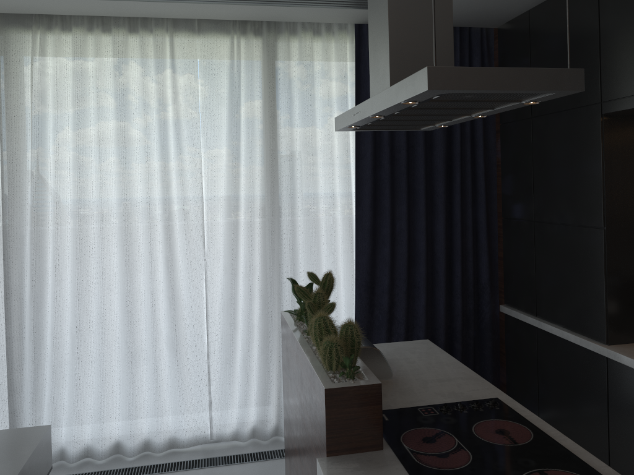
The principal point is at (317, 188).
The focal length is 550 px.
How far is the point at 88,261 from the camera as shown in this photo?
10.4 ft

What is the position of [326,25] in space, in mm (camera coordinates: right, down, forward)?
(60, -1020, 3403)

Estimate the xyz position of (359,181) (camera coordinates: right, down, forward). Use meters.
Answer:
(0.26, -0.04, 3.40)

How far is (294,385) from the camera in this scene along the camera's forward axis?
2.25 m

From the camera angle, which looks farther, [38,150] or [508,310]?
[508,310]

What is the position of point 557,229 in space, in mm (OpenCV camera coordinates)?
(1302, 222, 2961)

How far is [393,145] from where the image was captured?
3458 mm

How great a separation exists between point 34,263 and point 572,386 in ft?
9.80

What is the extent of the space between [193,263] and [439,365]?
1572 millimetres

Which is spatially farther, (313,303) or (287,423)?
(287,423)

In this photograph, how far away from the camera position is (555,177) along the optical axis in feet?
9.74

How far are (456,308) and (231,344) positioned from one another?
144cm

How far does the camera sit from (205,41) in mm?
3286

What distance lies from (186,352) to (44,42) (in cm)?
197

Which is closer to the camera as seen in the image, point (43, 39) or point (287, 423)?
point (287, 423)

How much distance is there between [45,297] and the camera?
3129 mm

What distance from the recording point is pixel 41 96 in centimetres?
307

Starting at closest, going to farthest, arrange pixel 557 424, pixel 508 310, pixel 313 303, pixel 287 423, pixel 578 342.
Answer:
1. pixel 313 303
2. pixel 287 423
3. pixel 578 342
4. pixel 557 424
5. pixel 508 310

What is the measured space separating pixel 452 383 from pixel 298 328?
66 cm

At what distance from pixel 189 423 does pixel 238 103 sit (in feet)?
6.33

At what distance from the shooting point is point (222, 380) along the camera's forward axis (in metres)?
3.30

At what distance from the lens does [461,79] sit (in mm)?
1391

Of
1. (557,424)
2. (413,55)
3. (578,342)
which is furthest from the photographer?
(557,424)
